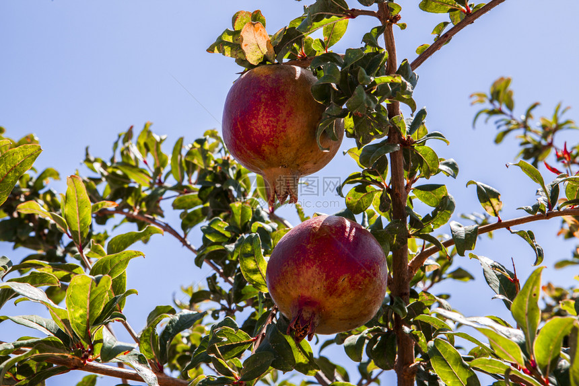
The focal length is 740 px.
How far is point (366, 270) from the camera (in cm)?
51.3
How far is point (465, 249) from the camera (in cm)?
58.4
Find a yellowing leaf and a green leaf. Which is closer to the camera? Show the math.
Yellowing leaf: at (256, 43), depth ≈ 57.0 cm
Green leaf: at (528, 307), depth ≈ 45.5 cm
Compare the depths: 45.5 < 57.0
Closer to the camera: green leaf
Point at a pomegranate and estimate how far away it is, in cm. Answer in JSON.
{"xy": [277, 128], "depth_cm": 53.2}
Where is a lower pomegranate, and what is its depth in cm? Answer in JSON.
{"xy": [326, 276], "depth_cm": 50.6}
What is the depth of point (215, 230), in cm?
74.5
